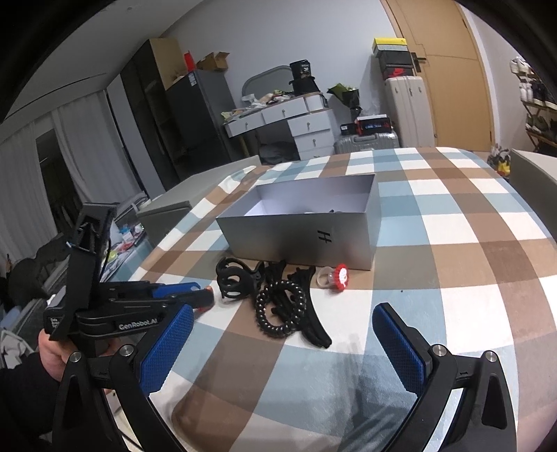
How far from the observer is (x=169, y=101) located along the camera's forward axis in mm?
1709

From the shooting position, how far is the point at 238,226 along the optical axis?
248mm

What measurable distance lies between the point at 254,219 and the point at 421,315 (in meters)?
0.186

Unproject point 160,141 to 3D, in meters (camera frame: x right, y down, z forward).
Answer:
(-1.566, -1.265, 2.170)

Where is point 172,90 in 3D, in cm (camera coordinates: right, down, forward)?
(-117.8, -159.2, 161.7)

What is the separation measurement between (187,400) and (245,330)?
8.7 cm

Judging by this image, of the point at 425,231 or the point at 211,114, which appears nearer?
the point at 425,231

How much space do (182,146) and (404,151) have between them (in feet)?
7.935

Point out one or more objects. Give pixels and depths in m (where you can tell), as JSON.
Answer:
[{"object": "open grey box", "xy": [299, 236], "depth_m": 0.213}, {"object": "black spiral hair tie", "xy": [276, 309]}, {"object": "checked cloth", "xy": [452, 278], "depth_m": 0.149}]

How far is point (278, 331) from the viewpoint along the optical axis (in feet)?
0.533

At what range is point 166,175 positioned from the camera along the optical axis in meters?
2.466

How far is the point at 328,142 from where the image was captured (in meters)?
1.608

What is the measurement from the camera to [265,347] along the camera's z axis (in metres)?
0.162

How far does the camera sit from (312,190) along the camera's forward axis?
0.926ft

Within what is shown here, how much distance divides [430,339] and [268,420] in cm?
12.8

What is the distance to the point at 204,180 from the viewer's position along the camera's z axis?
0.670m

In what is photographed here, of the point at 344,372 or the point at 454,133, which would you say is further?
the point at 454,133
